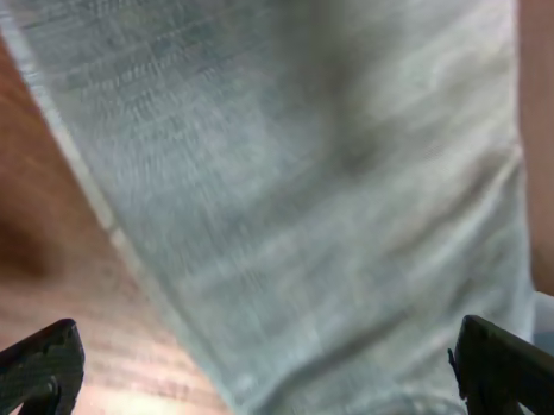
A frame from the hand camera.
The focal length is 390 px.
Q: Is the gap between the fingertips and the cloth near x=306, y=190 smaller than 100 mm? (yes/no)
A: Yes
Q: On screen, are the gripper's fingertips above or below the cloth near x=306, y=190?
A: Below
